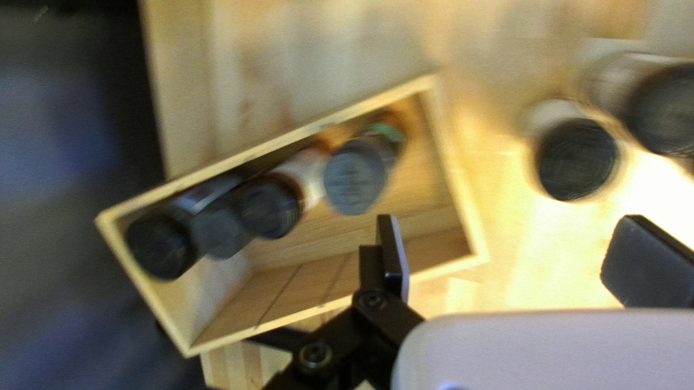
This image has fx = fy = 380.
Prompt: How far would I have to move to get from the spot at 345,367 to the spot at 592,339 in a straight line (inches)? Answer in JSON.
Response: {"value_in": 2.2}

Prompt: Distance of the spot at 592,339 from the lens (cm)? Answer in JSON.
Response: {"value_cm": 7.4}

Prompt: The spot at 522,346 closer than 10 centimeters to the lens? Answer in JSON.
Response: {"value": true}

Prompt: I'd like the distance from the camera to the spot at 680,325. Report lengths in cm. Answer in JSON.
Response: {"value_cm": 7.6}

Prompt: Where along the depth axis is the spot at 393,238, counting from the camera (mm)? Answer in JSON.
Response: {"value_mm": 126}

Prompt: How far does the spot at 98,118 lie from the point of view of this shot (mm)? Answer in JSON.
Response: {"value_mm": 501}

